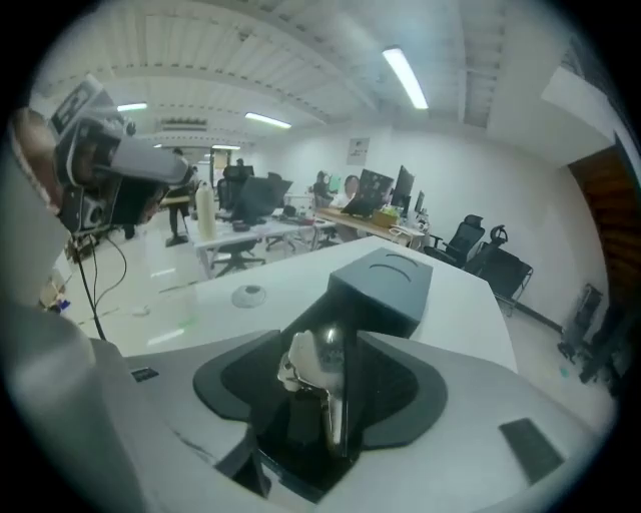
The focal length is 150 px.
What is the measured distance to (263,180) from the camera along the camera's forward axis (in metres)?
0.776

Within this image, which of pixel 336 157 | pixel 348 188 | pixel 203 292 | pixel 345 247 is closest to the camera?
pixel 203 292

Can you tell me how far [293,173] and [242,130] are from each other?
3293mm

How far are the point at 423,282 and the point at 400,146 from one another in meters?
3.946

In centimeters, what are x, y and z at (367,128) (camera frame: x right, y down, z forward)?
(123.8, -320.7, 304.0)

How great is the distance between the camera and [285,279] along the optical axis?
380 millimetres

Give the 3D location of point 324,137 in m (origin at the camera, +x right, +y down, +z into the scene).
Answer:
(0.194, -3.545, 3.843)

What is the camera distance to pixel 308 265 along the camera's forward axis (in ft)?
1.520

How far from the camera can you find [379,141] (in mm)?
2991

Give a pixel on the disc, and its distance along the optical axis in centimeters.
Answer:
(247,295), 30.4 centimeters

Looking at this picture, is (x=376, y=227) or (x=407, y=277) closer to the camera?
(x=407, y=277)

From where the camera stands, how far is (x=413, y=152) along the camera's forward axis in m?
2.652

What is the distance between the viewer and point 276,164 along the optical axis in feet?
17.474

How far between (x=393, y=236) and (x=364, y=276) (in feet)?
3.584

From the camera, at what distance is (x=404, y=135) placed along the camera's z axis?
2.632m

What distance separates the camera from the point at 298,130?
429.6cm

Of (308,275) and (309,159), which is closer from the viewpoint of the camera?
(308,275)

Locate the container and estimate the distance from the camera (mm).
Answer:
(383, 289), 243 mm

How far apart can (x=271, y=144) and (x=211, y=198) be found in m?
6.614
